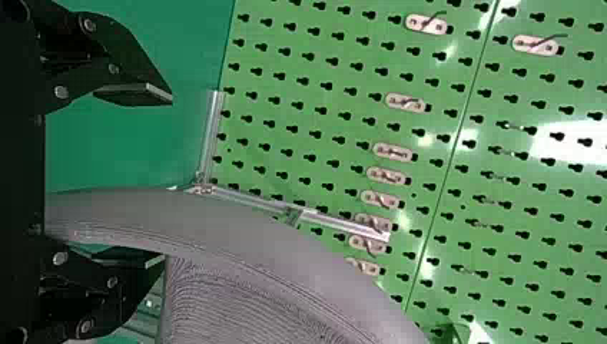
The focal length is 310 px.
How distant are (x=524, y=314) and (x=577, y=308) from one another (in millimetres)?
97

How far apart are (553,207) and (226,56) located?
715 mm

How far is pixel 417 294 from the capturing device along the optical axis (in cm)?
64.7

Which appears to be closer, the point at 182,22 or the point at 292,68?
the point at 182,22

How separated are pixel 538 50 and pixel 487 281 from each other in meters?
0.453

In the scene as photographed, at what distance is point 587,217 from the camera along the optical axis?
23.05 inches

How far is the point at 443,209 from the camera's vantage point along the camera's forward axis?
2.033ft

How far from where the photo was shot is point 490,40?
57.2 centimetres

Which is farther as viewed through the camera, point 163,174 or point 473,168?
point 473,168

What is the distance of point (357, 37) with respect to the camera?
0.602 m

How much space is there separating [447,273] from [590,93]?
1.390ft

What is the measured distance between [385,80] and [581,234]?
480mm

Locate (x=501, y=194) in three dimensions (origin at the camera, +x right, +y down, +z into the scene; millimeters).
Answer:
(390, 39, 601)

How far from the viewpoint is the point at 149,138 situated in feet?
1.569

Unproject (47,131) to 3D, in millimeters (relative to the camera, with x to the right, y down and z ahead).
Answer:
(-263, -44, 316)

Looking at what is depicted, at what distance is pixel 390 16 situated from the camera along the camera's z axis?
59.0cm

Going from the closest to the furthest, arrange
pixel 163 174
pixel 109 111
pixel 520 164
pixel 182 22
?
pixel 109 111 < pixel 182 22 < pixel 163 174 < pixel 520 164

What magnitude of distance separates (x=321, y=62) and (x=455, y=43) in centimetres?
25.6

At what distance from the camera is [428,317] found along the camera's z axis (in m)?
0.649

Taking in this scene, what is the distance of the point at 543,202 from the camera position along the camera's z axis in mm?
593

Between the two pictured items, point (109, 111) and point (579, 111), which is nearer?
point (109, 111)

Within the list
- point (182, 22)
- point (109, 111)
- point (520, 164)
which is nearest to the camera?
point (109, 111)

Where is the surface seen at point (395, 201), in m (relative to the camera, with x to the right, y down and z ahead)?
(0.190, 0.055, 0.629)
